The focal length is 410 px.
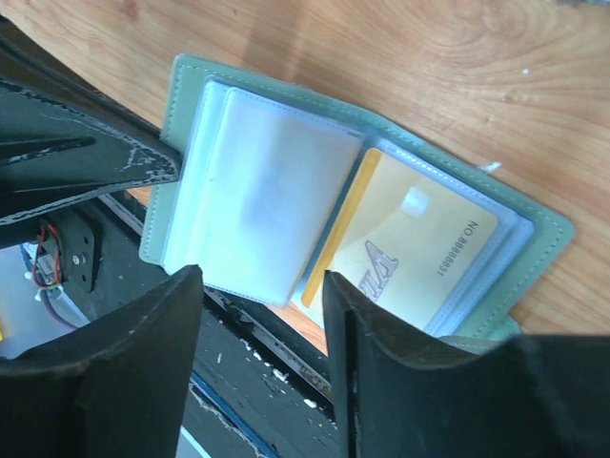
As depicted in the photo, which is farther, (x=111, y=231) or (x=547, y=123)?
(x=111, y=231)

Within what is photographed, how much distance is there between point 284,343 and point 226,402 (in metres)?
0.076

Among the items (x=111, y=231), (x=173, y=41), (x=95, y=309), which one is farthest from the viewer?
(x=95, y=309)

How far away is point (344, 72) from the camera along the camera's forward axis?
6.65 inches

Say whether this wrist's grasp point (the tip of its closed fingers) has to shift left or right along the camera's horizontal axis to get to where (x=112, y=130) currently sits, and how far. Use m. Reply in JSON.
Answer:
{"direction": "left", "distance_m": 0.053}

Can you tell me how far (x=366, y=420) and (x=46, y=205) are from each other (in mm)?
144

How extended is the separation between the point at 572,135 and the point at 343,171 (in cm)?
7.5

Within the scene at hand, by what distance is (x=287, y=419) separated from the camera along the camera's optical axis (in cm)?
24.6

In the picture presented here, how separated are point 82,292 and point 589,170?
37.0 cm

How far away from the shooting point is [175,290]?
11.4 centimetres

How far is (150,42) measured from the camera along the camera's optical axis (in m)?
0.229

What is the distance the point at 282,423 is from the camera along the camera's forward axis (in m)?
0.250

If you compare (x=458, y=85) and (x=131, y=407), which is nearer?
(x=131, y=407)

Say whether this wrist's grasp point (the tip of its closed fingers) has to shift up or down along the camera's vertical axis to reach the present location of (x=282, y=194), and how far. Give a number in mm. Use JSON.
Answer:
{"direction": "up", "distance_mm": 31}

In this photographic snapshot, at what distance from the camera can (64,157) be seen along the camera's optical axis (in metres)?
0.147

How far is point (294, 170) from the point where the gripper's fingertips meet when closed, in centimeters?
4.4

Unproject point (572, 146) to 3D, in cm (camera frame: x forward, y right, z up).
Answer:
(13.4, 8.4, 2.6)

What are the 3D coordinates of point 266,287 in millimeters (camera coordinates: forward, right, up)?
(192, -18, -27)

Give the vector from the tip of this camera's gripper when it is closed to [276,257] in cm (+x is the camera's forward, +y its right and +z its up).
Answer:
(3.4, 0.3, 0.5)

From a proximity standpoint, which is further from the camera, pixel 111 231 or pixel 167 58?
pixel 111 231

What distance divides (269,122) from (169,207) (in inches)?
2.29

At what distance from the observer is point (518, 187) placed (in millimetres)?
145

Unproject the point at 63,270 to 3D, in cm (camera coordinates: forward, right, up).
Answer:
(35.8, -22.1, -3.8)

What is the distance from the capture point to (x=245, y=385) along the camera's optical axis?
26.1 centimetres

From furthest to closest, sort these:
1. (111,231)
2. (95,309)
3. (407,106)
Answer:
(95,309), (111,231), (407,106)

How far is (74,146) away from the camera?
14.4 cm
